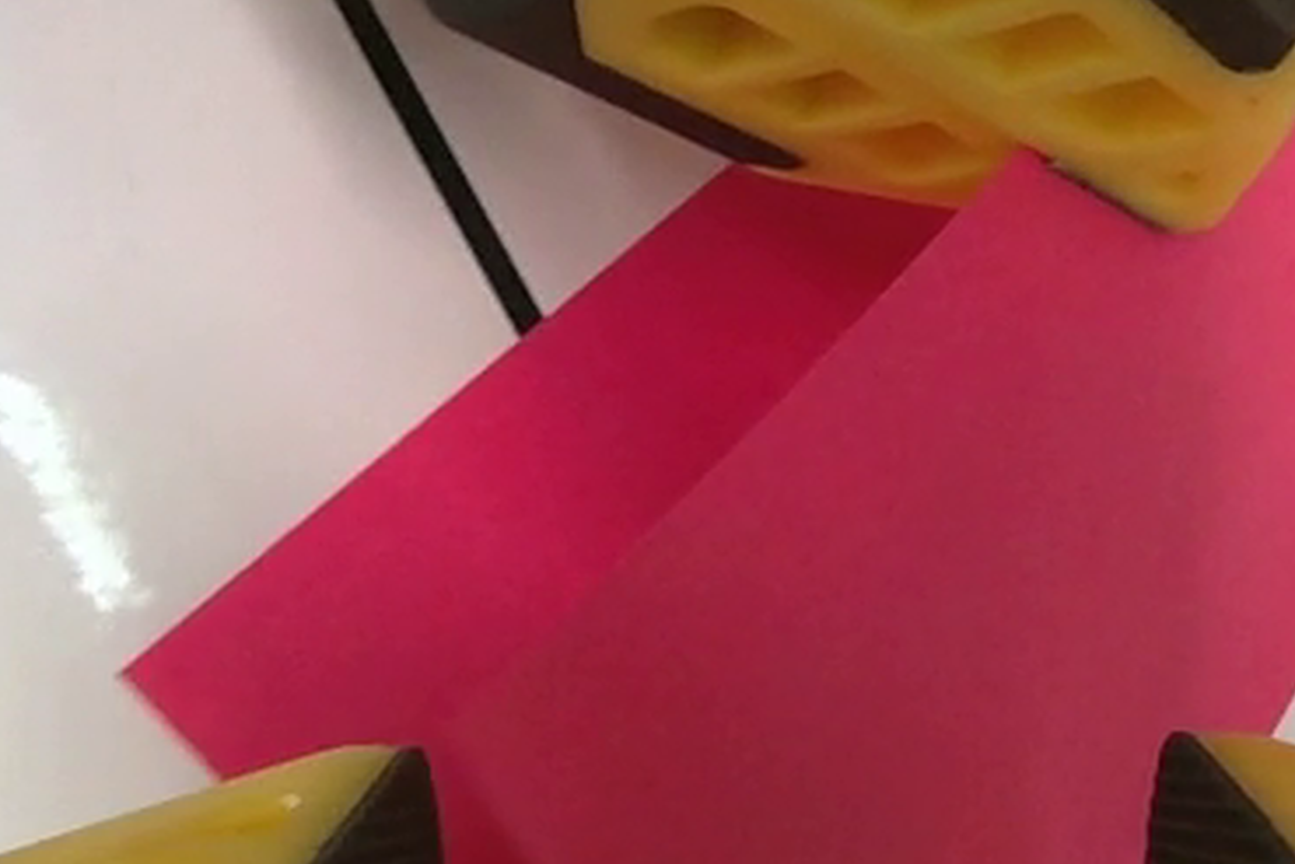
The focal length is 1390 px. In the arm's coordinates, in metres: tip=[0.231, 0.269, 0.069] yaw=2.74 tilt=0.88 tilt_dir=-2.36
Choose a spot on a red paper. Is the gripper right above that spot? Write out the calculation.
Red paper: at (792, 778)
Going straight down, the gripper lands at: (773, 814)
Gap right in the image ≈ 0.002 m
Gap up in the image ≈ 0.003 m
Image right, in the arm's axes = (cos(yaw), sin(yaw)) = (cos(2.74), sin(2.74)) = (-0.920, 0.391)
Image up, in the arm's axes = (-sin(yaw), cos(yaw)) = (-0.391, -0.920)
Move = gap right × image right + gap up × image up = 0.002 × (-0.920, 0.391) + 0.003 × (-0.391, -0.920) = (-0.003, -0.002) m
New position = tip + move = (0.231, 0.269) + (-0.003, -0.002) = (0.228, 0.267) m
Distance to move = √((-0.003)² + (-0.002)²) = 0.004 m
Lined up (within 0.02 m)? 0.004 < 0.02, so yes
